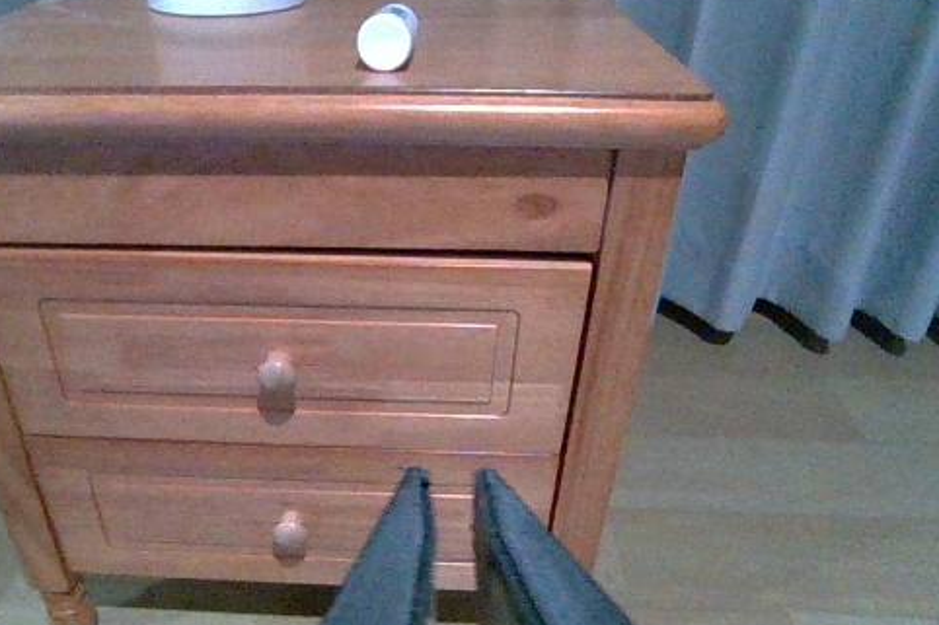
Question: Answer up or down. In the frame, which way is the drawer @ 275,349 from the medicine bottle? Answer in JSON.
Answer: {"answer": "down"}

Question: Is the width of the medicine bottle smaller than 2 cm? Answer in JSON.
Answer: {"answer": false}

